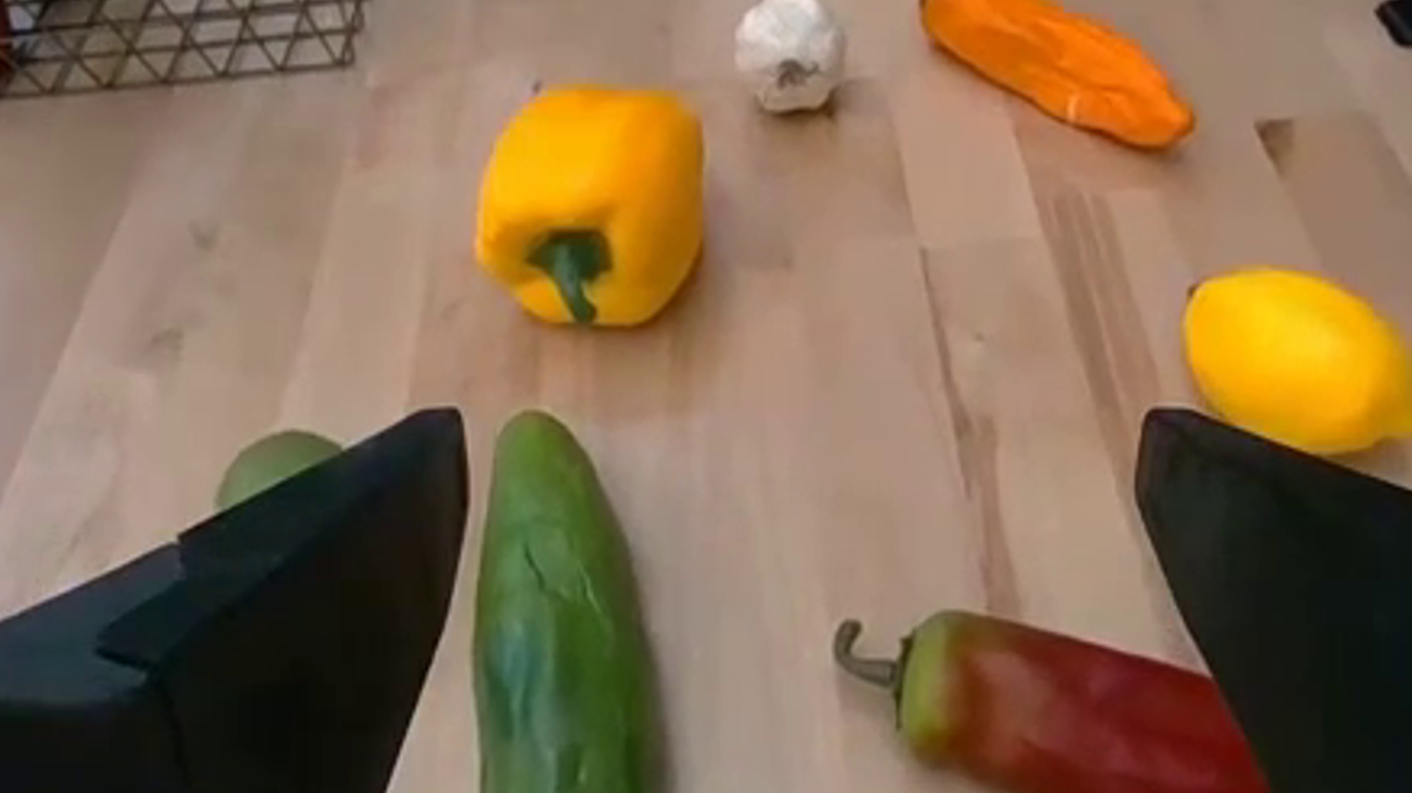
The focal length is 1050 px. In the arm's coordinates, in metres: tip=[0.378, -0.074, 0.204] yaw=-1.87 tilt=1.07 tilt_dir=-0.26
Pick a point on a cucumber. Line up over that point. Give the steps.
Cucumber: at (562, 655)
Spot straight below the gripper: below the picture
Gap right in the picture ≈ -0.061 m
Gap up in the picture ≈ 0.048 m
Picture right, in the arm's axes = (cos(yaw), sin(yaw)) = (cos(-1.87), sin(-1.87)) = (-0.295, -0.956)
Picture up, in the arm's axes = (-sin(yaw), cos(yaw)) = (0.956, -0.295)
Move = gap right * picture right + gap up * picture up = -0.061 * (-0.295, -0.956) + 0.048 * (0.956, -0.295) = (0.064, 0.044) m
Target = tip + move = (0.378, -0.074) + (0.064, 0.044) = (0.442, -0.030) m
Distance to move = sqrt(0.064^2 + 0.044^2) = 0.078 m
Lined up before the move (within 0.02 m)? 0.078 >= 0.02, so no
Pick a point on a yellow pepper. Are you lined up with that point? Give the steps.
Yellow pepper: at (591, 185)
Spot straight below the gripper: below the picture
Gap right in the picture ≈ -0.059 m
Gap up in the picture ≈ 0.187 m
Picture right, in the arm's axes = (cos(yaw), sin(yaw)) = (cos(-1.87), sin(-1.87)) = (-0.295, -0.956)
Picture up, in the arm's axes = (-sin(yaw), cos(yaw)) = (0.956, -0.295)
Move = gap right * picture right + gap up * picture up = -0.059 * (-0.295, -0.956) + 0.187 * (0.956, -0.295) = (0.196, 0.001) m
Target = tip + move = (0.378, -0.074) + (0.196, 0.001) = (0.574, -0.073) m
Distance to move = sqrt(0.196^2 + 0.001^2) = 0.196 m
Lined up (within 0.02 m)? 0.196 >= 0.02, so no
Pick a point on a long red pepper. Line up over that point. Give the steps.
Long red pepper: at (1078, 723)
Spot straight below the gripper: below the picture
Gap right in the picture ≈ 0.067 m
Gap up in the picture ≈ 0.030 m
Picture right, in the arm's axes = (cos(yaw), sin(yaw)) = (cos(-1.87), sin(-1.87)) = (-0.295, -0.956)
Picture up, in the arm's axes = (-sin(yaw), cos(yaw)) = (0.956, -0.295)
Move = gap right * picture right + gap up * picture up = 0.067 * (-0.295, -0.956) + 0.030 * (0.956, -0.295) = (0.009, -0.073) m
Target = tip + move = (0.378, -0.074) + (0.009, -0.073) = (0.387, -0.147) m
Distance to move = sqrt(0.009^2 + (-0.073)^2) = 0.074 m
Lined up before the move (within 0.02 m)? 0.074 >= 0.02, so no
